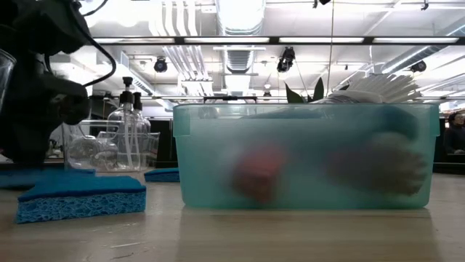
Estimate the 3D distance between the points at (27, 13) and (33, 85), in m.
0.10
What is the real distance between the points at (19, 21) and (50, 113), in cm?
11.4
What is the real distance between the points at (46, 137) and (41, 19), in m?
0.14
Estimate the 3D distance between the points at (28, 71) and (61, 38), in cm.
6.3
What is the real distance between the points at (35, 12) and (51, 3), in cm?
2.1
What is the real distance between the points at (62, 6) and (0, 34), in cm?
8.9
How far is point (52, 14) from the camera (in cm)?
28.0
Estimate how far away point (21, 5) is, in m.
0.31
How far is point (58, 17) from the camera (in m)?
0.29
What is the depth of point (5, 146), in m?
0.29
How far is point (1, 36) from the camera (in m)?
0.30
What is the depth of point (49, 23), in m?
0.28
